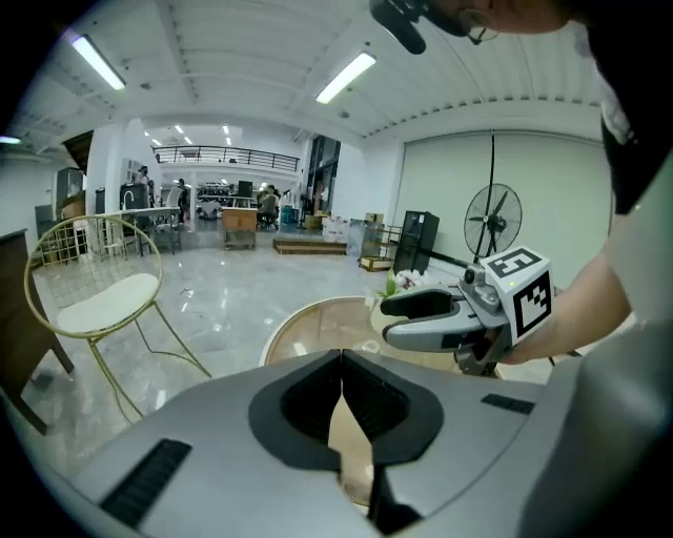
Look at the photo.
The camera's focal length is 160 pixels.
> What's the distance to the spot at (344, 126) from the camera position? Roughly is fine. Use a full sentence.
The range from the camera to the spot at (344, 126) is 2.9 metres.
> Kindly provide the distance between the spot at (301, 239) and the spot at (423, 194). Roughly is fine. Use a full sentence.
The 3D distance between the spot at (301, 239) and the spot at (423, 194) comes to 2.6 metres.
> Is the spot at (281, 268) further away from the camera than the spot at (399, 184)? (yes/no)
No.
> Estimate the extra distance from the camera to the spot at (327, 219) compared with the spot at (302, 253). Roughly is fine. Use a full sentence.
Taking the spot at (302, 253) as the reference, the spot at (327, 219) is farther away by 0.8 metres.
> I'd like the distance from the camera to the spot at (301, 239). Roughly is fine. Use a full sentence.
The depth at the spot at (301, 239) is 3.3 metres.
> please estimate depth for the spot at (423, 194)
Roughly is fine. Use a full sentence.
Relative to the camera, the spot at (423, 194) sits at a depth of 2.6 metres.
